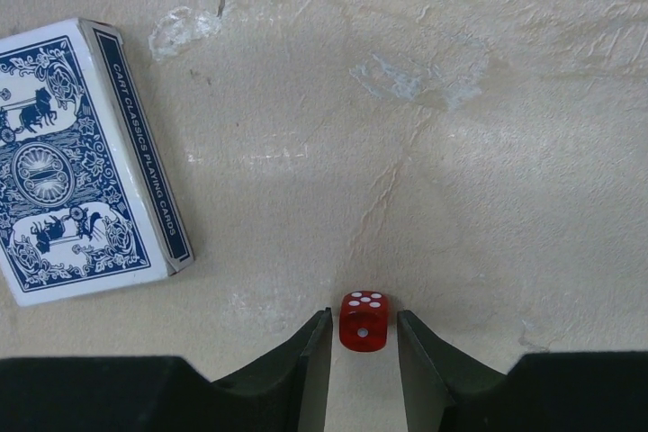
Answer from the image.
A gripper closing on the red die at (364, 303) needs an opening of about 17 mm.
